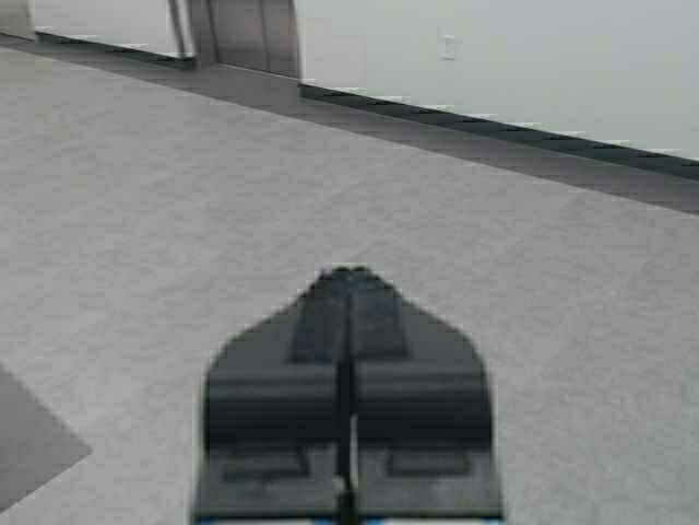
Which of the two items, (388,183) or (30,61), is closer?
(388,183)

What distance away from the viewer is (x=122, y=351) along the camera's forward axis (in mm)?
2077

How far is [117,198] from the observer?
3.054 m

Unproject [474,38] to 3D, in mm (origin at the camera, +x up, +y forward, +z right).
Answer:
(976, 3331, 457)

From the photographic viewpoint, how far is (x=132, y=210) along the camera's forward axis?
9.630 feet

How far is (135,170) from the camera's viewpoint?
333.9 centimetres

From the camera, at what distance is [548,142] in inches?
129.55

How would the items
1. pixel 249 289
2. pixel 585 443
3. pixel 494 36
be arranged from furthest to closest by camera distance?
1. pixel 494 36
2. pixel 249 289
3. pixel 585 443

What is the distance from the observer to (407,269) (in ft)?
7.895

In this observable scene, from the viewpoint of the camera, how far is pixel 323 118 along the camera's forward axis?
3876 millimetres

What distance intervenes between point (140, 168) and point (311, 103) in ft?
3.853

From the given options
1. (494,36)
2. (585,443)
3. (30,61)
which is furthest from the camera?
(30,61)

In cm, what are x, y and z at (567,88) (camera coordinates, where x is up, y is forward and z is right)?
(69.9, 312.7, 84.0)

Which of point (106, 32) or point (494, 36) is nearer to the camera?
point (494, 36)

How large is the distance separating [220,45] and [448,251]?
3.211m

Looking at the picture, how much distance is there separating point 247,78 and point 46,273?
2.539 m

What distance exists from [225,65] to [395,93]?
69.87 inches

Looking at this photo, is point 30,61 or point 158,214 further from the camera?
point 30,61

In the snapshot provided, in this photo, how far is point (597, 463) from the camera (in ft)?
5.294

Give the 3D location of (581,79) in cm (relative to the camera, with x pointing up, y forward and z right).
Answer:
(72.5, 307.1, 88.8)

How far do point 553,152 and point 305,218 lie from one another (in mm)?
1247

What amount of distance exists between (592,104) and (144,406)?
7.336 feet

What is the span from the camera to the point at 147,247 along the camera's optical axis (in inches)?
103.94
